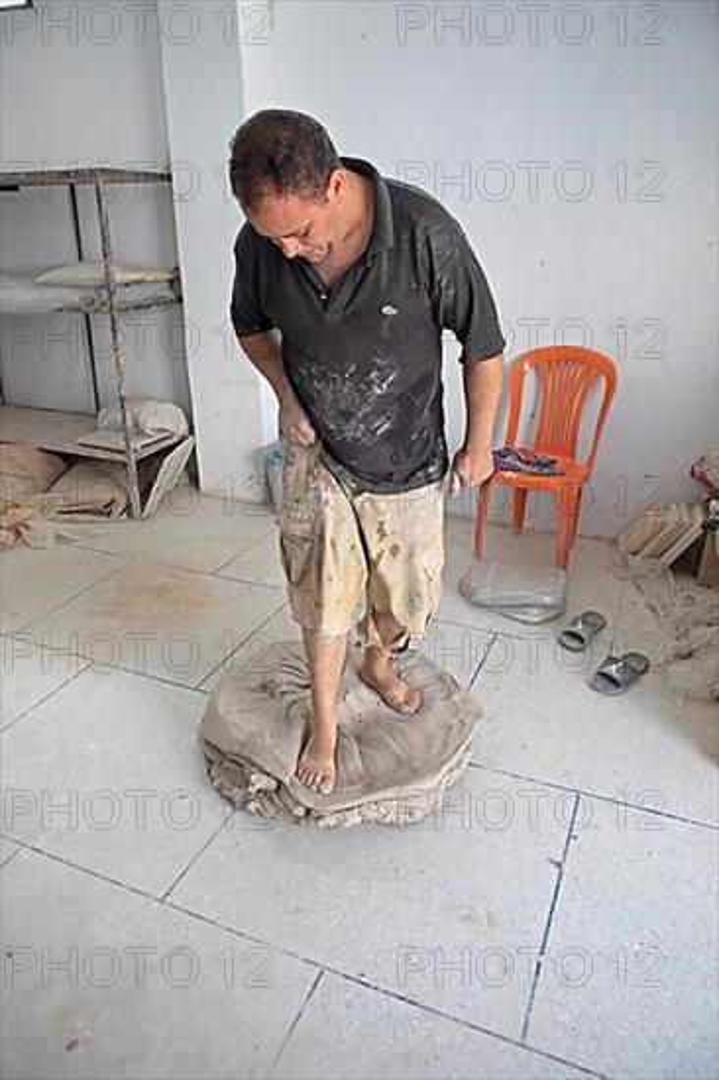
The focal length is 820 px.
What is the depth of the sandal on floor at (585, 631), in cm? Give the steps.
Edge pixels: (598, 612), (565, 649)
Real size ~ 15.4 cm
Size in the image = sqrt((598 - 565)**2 + (649 - 612)**2) = 50 px
Depth = focal length * real size / size in the image = 820 * 15.4 / 50 = 252.6 cm
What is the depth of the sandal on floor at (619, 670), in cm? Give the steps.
Edge pixels: (599, 692), (638, 652)
Real size ~ 15.8 cm
Size in the image = sqrt((638 - 599)**2 + (692 - 652)**2) = 56 px
Depth = focal length * real size / size in the image = 820 * 15.8 / 56 = 231.4 cm
